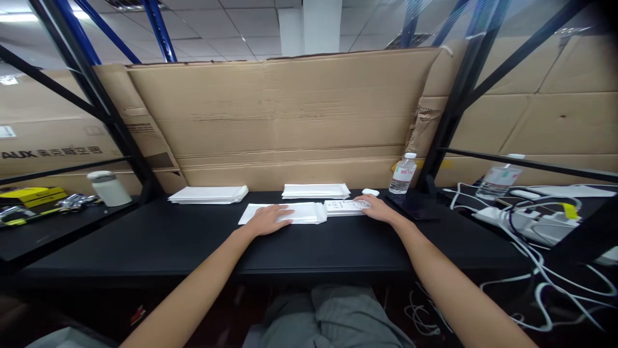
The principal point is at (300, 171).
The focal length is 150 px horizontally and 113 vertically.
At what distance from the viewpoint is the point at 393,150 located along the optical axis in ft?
1.94

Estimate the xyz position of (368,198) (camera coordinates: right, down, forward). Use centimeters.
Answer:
(20.8, 11.2, 45.6)

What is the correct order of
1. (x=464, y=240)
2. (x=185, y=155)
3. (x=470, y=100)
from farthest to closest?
1. (x=185, y=155)
2. (x=470, y=100)
3. (x=464, y=240)

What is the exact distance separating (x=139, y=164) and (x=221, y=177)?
300mm

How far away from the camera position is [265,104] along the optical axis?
50.3cm

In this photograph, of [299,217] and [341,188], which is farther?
[341,188]

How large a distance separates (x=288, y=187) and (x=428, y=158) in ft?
1.88

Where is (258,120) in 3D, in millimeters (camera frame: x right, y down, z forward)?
(-150, -235, 530)

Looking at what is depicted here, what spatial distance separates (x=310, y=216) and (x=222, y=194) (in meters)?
0.35

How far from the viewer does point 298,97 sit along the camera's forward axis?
496mm

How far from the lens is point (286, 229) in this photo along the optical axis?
414mm

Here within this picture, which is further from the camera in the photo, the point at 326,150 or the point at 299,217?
the point at 326,150

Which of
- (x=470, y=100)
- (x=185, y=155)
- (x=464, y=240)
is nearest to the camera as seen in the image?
(x=464, y=240)

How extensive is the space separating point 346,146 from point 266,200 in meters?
0.41

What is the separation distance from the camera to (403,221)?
13.40 inches

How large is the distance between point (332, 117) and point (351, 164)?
0.832 ft

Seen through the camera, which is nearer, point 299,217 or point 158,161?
point 299,217

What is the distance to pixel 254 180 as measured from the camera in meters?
0.64

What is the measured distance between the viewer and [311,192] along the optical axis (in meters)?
0.57

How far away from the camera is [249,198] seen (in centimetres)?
58.1

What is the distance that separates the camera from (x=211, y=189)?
587 millimetres

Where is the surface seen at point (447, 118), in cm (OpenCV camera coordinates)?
(49.8, -23.1, 50.3)

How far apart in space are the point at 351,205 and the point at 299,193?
0.20m
